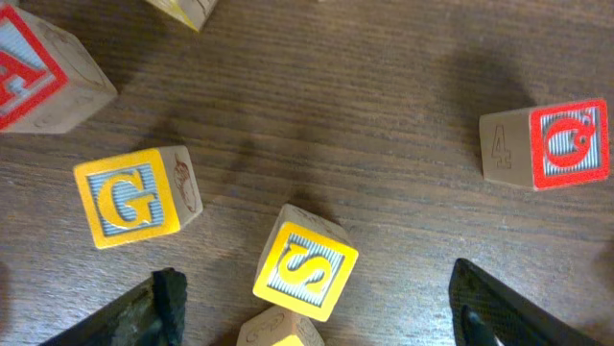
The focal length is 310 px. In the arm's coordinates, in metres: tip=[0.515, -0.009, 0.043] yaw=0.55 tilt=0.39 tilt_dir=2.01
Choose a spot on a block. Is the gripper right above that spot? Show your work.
Block: pixel (139, 193)
Where the gripper would land: (302, 262)
Gap right in the image: about -0.057 m
Gap up in the image: about 0.026 m
Image right, in the arm's axes = (cos(yaw), sin(yaw)) = (cos(0.55), sin(0.55)) = (0.853, 0.523)
Image up, in the arm's axes = (-sin(yaw), cos(yaw)) = (-0.523, 0.853)
Move = gap right * image right + gap up * image up = -0.057 * (0.853, 0.523) + 0.026 * (-0.523, 0.853) = (-0.062, -0.008) m
Goal = tip + move = (0.515, -0.009) + (-0.062, -0.008) = (0.453, -0.017) m
Length of the move = sqrt((-0.062)^2 + (-0.008)^2) = 0.063 m
Lined up (within 0.02 m)? 0.063 >= 0.02, so no
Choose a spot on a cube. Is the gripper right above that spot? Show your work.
Cube: pixel (56, 86)
Where the gripper would land: (302, 262)
Gap right in the image: about -0.084 m
Gap up in the image: about 0.062 m
Image right, in the arm's axes = (cos(yaw), sin(yaw)) = (cos(0.55), sin(0.55)) = (0.853, 0.523)
Image up, in the arm's axes = (-sin(yaw), cos(yaw)) = (-0.523, 0.853)
Move = gap right * image right + gap up * image up = -0.084 * (0.853, 0.523) + 0.062 * (-0.523, 0.853) = (-0.104, 0.009) m
Goal = tip + move = (0.515, -0.009) + (-0.104, 0.009) = (0.411, 0.000) m
Length of the move = sqrt((-0.104)^2 + 0.009^2) = 0.104 m
Lined up (within 0.02 m)? 0.104 >= 0.02, so no
